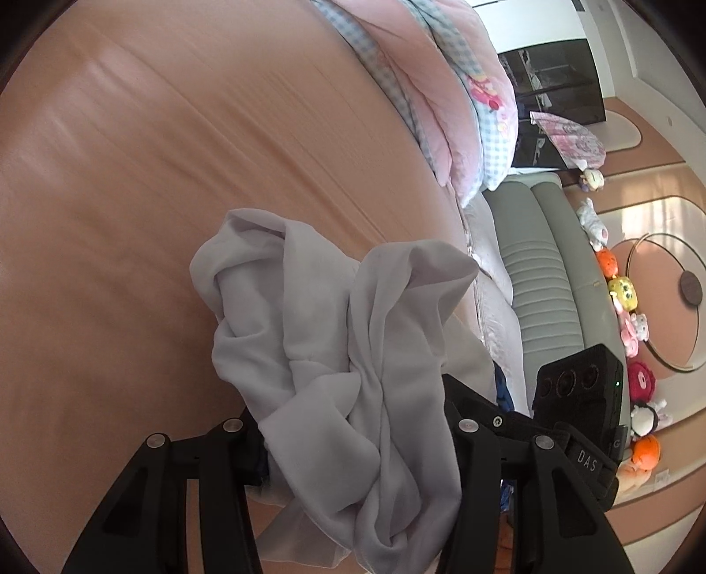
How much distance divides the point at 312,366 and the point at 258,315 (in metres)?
0.029

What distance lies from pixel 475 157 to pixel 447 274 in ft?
2.372

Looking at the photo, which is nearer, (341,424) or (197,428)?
(341,424)

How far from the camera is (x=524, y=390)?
775 mm

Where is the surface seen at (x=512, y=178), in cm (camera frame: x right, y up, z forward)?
(96.7, 73.7, 128.2)

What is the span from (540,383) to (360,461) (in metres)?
0.131

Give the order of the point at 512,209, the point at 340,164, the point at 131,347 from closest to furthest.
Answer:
the point at 131,347 < the point at 340,164 < the point at 512,209

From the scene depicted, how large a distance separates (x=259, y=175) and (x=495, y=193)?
4.909 ft

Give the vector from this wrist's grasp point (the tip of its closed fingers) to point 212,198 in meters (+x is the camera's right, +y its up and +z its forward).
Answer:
(-0.091, 0.104, 0.025)

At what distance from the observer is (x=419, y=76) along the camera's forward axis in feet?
1.519

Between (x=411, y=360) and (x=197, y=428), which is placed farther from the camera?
(x=197, y=428)

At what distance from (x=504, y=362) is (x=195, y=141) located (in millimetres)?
806

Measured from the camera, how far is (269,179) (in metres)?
0.202

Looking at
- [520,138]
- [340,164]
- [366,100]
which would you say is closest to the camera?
[340,164]

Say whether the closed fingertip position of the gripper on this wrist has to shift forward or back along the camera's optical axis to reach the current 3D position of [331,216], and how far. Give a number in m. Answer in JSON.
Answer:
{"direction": "forward", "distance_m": 0.130}

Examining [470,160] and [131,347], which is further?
[470,160]

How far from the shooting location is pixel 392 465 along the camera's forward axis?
76 mm

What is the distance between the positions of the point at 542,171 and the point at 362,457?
6.070 feet

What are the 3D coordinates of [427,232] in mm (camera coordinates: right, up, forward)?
(156, 139, 514)

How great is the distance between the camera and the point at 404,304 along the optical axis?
10.1cm

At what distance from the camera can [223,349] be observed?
0.301 feet

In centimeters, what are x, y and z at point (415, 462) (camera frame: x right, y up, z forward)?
(2.1, -5.1, 7.4)

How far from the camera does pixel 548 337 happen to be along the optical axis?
850 mm

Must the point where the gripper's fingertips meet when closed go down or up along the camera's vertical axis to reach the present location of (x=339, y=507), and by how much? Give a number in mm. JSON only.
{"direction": "down", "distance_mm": 30}

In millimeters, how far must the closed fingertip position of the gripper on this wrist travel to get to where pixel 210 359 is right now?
78

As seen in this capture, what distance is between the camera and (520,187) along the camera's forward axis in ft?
4.051

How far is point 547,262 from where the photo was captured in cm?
98.1
